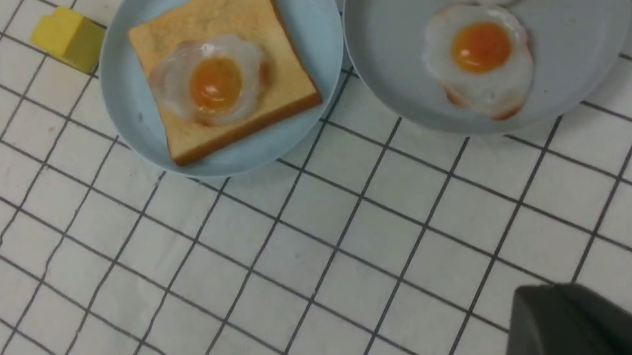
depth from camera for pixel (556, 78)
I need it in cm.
39.1 cm or so.

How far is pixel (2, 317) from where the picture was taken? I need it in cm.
The camera is 44.4 cm from pixel (2, 317).

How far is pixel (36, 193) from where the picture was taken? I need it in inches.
18.2 in, roughly.

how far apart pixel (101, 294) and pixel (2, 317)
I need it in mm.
About 83 mm.

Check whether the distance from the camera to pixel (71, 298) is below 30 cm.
Nope

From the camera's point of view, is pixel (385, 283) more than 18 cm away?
Yep

